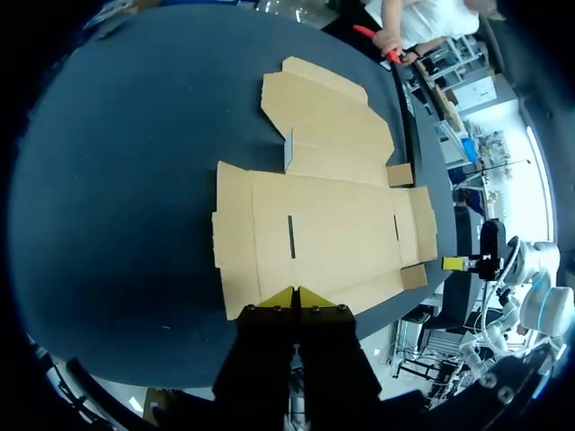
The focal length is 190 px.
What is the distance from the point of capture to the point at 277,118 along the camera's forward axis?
0.210 metres

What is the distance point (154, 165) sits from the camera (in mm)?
141

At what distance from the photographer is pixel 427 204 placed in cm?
31.2

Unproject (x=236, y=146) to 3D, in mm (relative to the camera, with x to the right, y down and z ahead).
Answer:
(-63, -80, 184)

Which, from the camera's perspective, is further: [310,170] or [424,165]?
[424,165]

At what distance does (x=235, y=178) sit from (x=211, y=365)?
19.9 cm

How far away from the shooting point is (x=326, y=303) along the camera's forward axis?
0.088 metres

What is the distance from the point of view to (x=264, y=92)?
0.676ft

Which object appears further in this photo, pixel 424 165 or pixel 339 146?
pixel 424 165

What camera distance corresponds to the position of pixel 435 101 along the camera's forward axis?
2.845 feet

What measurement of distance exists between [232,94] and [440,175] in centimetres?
63.3

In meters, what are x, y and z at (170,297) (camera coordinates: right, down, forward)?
(-0.116, 0.070, 0.137)

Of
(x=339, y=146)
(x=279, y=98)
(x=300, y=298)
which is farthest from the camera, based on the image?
(x=339, y=146)

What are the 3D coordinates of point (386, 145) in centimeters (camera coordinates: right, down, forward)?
(17.8, -15.0, 31.8)

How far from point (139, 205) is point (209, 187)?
0.244ft

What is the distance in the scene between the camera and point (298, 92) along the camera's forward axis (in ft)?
0.768

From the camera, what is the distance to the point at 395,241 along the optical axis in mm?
295

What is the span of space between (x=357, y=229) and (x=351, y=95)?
0.259 meters

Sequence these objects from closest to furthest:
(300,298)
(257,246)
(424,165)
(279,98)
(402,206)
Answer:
(300,298) → (257,246) → (279,98) → (402,206) → (424,165)

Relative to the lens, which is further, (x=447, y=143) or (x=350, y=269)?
(x=447, y=143)

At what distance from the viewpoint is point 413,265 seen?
31.0cm

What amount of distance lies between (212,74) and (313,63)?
0.199 metres

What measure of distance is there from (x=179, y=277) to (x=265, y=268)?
8.6 centimetres
